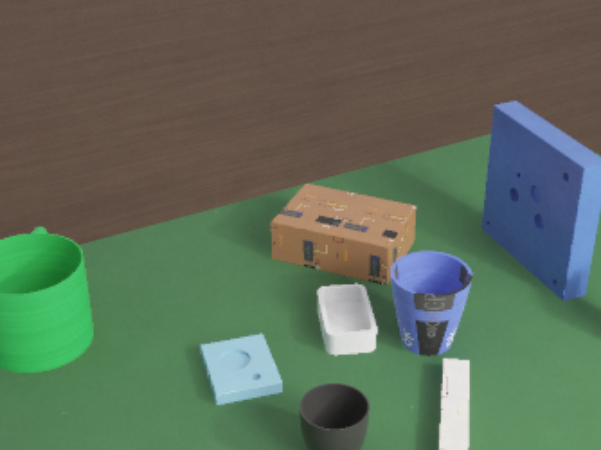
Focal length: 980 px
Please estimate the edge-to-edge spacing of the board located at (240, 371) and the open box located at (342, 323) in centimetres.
About 5 cm
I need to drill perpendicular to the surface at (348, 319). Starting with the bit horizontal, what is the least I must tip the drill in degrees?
About 90°
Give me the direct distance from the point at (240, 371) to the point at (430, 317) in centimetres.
About 15 cm
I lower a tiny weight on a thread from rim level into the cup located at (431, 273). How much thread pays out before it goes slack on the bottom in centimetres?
About 6 cm
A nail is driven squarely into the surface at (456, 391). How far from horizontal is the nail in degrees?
About 90°
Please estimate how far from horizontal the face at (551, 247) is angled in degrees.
About 90°
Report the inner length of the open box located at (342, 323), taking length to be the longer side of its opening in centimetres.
About 6 cm
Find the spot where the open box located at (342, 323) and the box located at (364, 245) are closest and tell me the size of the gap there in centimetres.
About 3 cm
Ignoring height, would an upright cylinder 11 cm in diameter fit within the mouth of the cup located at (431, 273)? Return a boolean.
False
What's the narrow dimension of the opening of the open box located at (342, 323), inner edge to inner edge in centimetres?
About 3 cm
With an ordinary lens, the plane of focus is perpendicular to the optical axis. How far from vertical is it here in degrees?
About 31°
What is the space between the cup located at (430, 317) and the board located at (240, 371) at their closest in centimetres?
About 10 cm
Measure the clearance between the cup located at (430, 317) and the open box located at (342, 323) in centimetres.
About 2 cm
